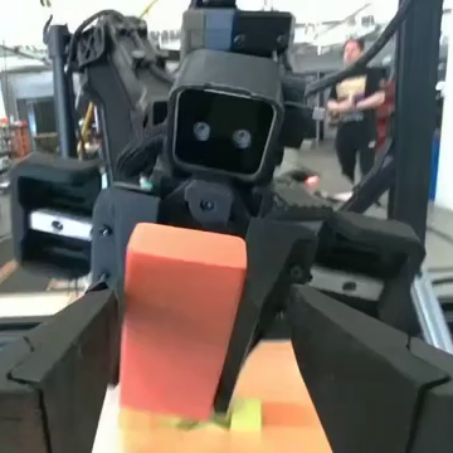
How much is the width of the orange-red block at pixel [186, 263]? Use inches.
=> around 1.1 in
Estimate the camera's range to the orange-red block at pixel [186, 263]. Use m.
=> around 0.102 m
